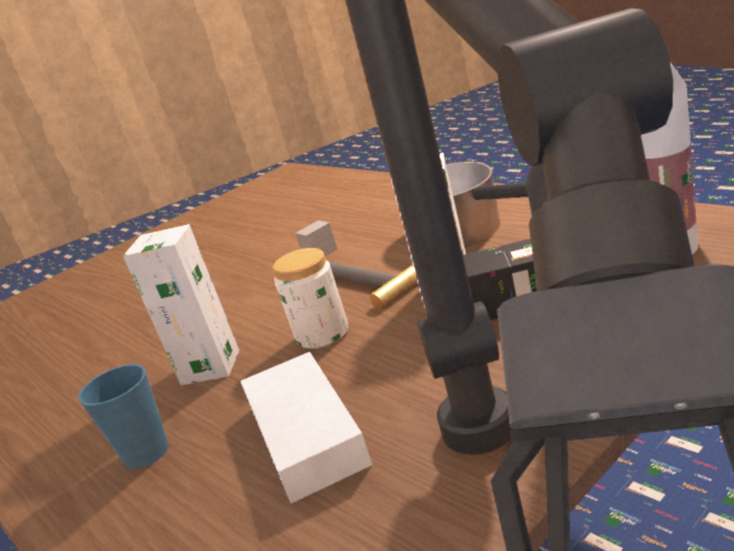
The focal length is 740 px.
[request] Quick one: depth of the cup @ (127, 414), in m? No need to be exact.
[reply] About 0.88 m.
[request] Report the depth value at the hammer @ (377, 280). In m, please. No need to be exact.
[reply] About 1.16 m.
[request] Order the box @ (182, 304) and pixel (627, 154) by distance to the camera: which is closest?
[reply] Pixel (627, 154).
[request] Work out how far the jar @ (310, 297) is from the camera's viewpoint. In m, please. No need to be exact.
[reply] About 1.02 m.
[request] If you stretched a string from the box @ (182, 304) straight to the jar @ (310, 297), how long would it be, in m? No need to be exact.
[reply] About 0.17 m.
